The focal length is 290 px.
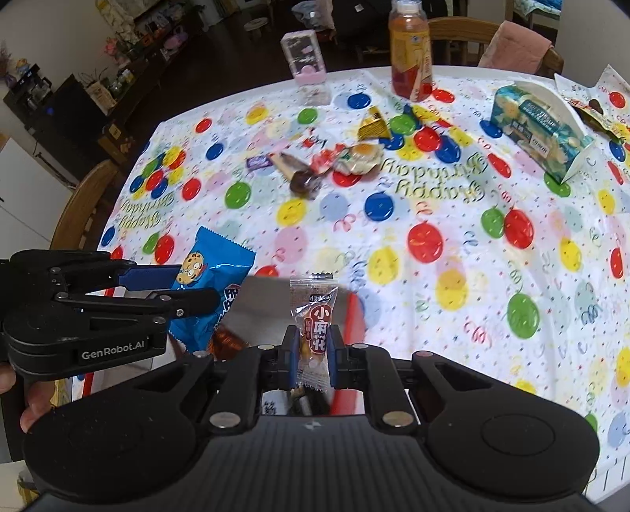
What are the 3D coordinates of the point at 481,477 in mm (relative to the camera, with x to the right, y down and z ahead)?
(30, 38, 35)

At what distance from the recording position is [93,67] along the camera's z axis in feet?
5.907

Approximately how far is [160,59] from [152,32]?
0.524 m

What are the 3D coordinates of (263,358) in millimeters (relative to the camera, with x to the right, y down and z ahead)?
(-16, 31, 92)

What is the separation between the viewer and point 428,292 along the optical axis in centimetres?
30.5

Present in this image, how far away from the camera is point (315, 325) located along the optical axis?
0.143m

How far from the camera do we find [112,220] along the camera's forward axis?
0.502 m

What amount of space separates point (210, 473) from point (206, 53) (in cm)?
362.9

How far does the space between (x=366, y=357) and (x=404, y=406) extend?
30 mm

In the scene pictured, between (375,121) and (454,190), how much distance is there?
151mm

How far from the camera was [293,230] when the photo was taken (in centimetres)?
38.0

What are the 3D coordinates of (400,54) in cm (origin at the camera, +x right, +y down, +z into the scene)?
(13.9, -32.5, 36.3)

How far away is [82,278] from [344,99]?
1.622ft

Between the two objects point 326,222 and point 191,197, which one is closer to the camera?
point 326,222

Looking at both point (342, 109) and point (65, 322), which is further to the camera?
point (342, 109)

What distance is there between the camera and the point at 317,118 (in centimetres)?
46.8

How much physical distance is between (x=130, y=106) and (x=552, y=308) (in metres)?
3.072

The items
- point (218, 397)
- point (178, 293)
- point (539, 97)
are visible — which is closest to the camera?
point (218, 397)

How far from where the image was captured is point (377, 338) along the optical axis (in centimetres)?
30.0

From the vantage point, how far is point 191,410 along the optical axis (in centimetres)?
6.3

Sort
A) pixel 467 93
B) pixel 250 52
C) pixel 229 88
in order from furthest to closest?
pixel 250 52 > pixel 229 88 > pixel 467 93

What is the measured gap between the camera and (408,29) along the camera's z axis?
31.8 cm

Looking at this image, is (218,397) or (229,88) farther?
(229,88)
